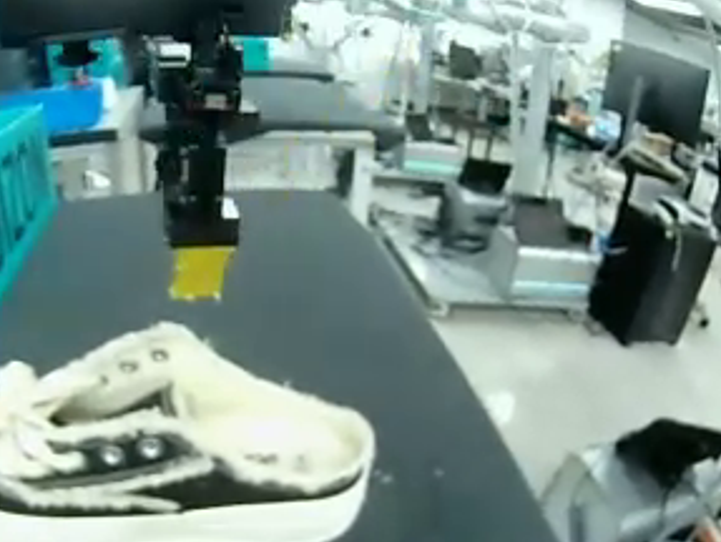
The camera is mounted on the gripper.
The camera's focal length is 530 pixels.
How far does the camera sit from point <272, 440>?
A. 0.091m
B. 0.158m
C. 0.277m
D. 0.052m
C. 0.277m
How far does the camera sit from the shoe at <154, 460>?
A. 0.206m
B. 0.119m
A. 0.206m
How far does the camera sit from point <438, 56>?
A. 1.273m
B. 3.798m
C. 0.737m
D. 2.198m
B. 3.798m
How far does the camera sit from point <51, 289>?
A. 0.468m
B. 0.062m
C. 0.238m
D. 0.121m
A. 0.468m
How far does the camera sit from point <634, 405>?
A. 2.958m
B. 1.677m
B. 1.677m
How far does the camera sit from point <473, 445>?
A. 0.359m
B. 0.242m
A. 0.359m
